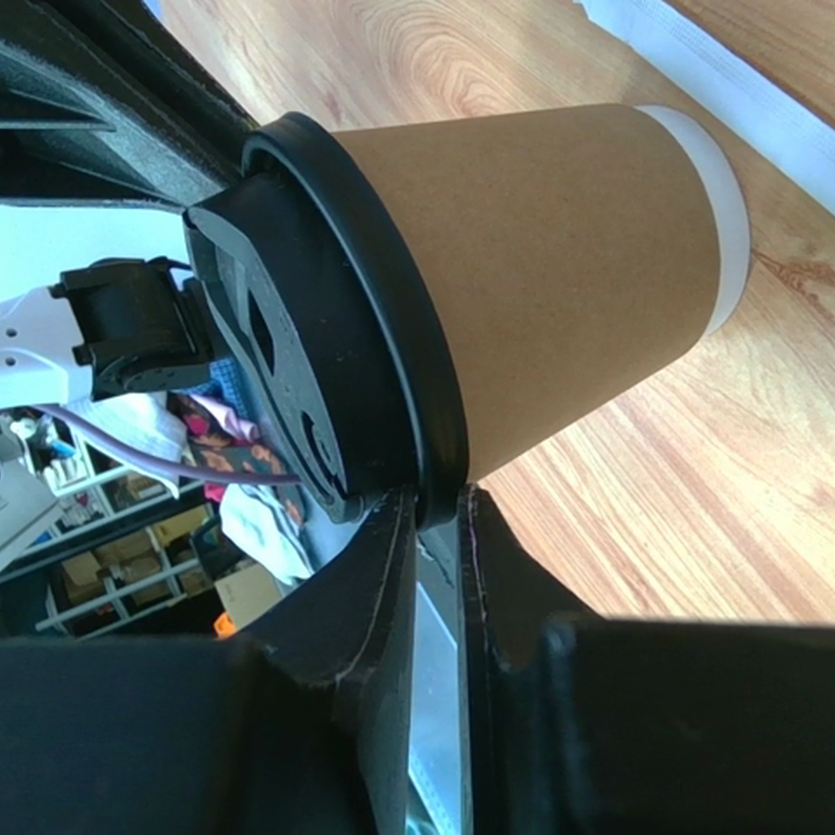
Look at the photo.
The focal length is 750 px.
Please report the distance between the fingertips and the cup near [559, 263]. (in centimeters)
It measures 5.2 centimetres.
